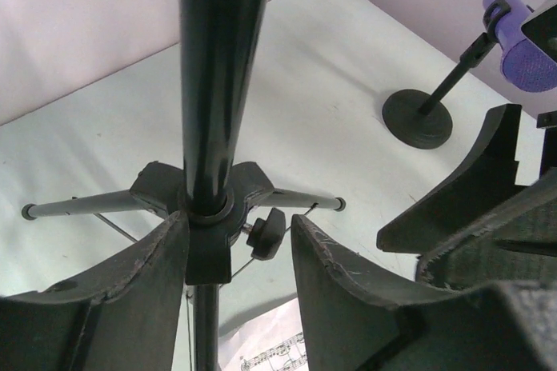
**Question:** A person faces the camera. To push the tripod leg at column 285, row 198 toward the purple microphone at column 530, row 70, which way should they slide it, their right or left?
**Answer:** Left

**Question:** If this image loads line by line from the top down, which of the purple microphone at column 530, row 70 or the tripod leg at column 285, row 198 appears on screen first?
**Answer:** The purple microphone

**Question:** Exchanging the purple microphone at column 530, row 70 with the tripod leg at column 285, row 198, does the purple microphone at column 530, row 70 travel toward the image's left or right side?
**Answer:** Left

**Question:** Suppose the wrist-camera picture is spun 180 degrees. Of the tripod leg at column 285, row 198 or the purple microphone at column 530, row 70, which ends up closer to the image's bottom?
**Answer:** The purple microphone

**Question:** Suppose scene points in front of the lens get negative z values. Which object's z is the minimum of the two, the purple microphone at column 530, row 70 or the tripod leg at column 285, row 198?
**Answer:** The tripod leg

